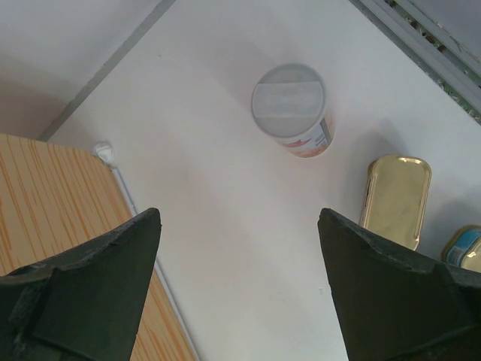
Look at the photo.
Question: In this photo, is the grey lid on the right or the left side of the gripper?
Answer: right

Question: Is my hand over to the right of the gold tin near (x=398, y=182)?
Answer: no

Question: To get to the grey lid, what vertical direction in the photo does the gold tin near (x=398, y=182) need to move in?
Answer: up

